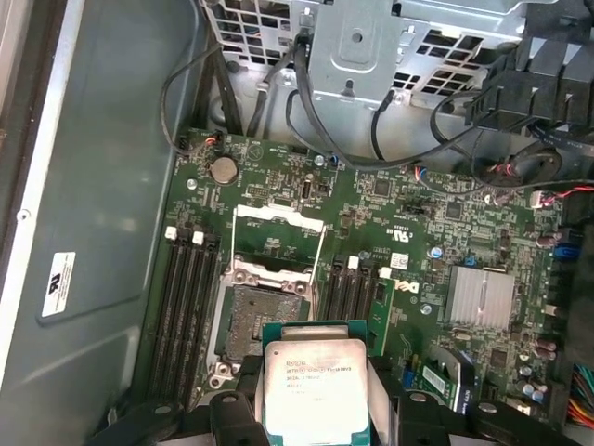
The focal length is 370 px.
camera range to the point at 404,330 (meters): 0.280
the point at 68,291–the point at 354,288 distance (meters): 0.185
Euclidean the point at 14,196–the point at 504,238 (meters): 0.304
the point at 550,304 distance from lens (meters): 0.277
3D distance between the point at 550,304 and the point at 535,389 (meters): 0.065
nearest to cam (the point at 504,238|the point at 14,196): point at 14,196
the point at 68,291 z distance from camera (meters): 0.183
